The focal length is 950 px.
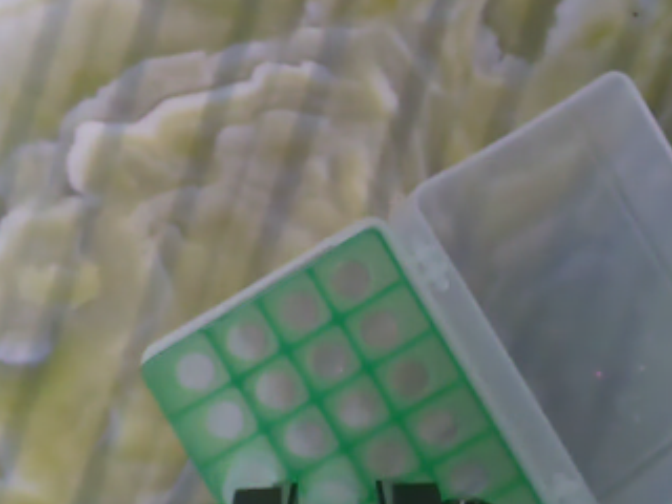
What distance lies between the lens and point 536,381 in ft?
1.338

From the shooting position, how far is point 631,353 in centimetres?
40.5

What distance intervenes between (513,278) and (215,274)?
13.0cm

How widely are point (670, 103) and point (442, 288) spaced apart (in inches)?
7.00

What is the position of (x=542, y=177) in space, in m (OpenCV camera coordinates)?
(0.089, -0.032, 0.406)

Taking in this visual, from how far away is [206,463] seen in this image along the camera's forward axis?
28.1cm

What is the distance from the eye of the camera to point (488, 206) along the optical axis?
16.04 inches

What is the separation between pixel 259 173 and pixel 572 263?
141 mm

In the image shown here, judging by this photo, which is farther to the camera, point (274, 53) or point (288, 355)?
point (274, 53)

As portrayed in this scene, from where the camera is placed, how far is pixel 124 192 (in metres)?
0.420

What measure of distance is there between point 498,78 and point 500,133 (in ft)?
0.077

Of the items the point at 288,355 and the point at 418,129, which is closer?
the point at 288,355

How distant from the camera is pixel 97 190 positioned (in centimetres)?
42.1

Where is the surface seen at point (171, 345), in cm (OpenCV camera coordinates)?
(-4.9, 2.8, 28.3)

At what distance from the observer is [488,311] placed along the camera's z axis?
40.9cm

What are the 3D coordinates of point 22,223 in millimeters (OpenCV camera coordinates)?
(-139, -13, 424)

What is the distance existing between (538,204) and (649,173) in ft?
0.158

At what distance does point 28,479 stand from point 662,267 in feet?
0.962

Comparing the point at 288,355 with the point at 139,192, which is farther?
the point at 139,192

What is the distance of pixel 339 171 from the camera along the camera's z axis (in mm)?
413

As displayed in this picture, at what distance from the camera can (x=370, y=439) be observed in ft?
0.917
